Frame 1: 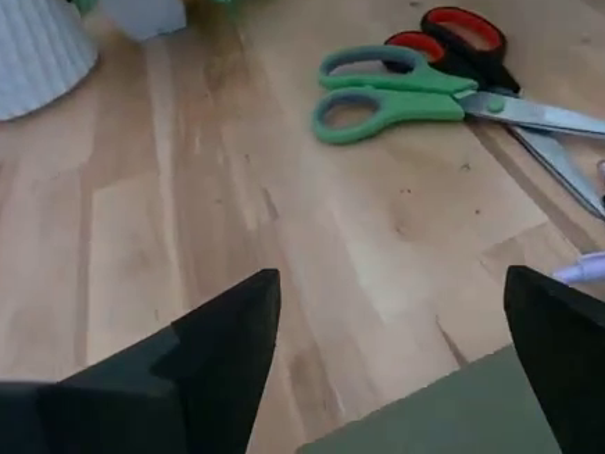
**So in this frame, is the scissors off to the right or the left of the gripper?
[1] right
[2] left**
[1]

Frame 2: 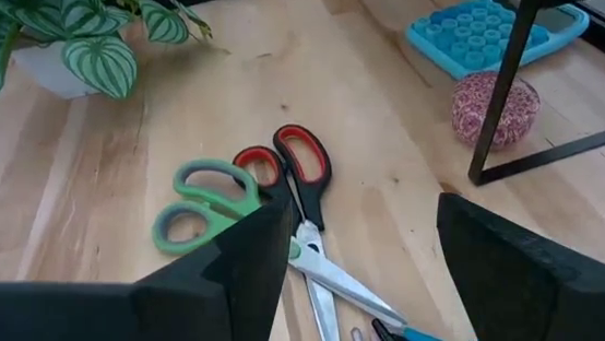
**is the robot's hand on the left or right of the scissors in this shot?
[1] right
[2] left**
[1]

